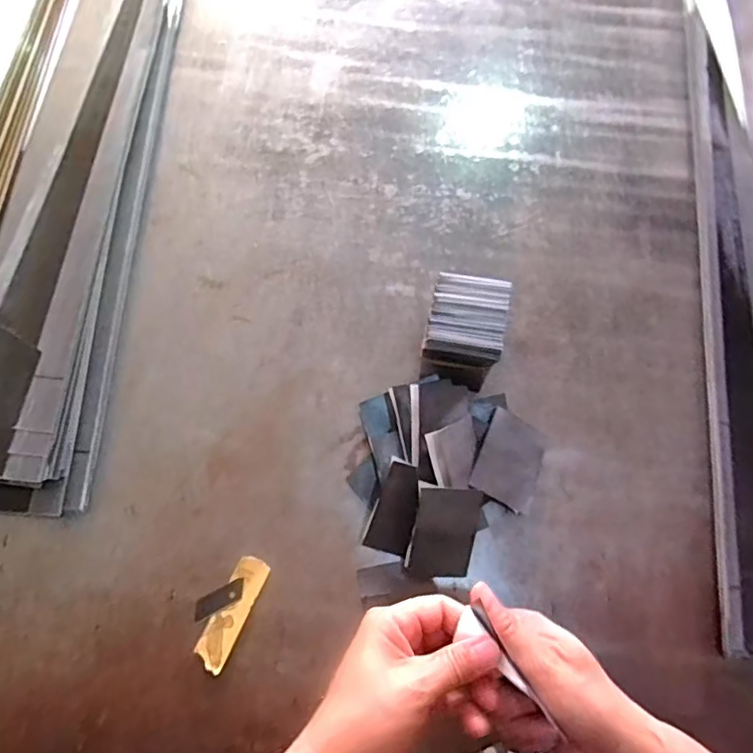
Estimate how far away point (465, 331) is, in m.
0.492
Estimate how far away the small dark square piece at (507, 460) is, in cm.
52.1
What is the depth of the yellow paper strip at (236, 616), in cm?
48.1
